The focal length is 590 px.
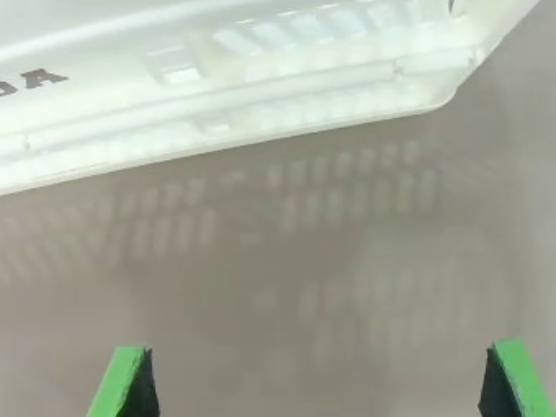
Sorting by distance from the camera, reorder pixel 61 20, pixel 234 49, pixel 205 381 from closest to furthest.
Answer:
pixel 61 20, pixel 234 49, pixel 205 381

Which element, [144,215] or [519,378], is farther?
[144,215]

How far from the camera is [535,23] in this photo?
0.283m

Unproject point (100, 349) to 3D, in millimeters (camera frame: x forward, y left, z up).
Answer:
(280, 88, -70)

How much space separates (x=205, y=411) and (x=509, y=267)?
0.538ft

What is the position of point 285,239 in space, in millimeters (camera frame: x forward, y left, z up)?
(280, -3, -15)

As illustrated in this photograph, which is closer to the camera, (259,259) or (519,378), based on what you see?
(519,378)

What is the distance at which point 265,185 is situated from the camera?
0.283 metres

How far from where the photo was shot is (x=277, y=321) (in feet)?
0.910

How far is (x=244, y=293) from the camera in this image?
27.9 cm

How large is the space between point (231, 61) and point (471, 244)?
160 mm

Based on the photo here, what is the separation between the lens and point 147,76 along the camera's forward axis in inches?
6.81

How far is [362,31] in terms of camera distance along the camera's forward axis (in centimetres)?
17.1

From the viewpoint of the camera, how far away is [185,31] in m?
0.126

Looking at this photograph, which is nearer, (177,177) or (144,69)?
(144,69)

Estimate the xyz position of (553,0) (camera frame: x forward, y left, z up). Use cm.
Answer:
(28.4, -14.9, 11.2)

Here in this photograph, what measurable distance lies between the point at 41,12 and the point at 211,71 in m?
0.077

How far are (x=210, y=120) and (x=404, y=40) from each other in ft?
0.284

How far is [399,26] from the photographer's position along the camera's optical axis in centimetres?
17.1

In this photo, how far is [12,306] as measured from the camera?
283 mm

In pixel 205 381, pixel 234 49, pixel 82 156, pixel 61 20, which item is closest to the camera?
pixel 61 20

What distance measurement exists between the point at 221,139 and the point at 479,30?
0.133 m

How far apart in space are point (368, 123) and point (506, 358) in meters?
0.176
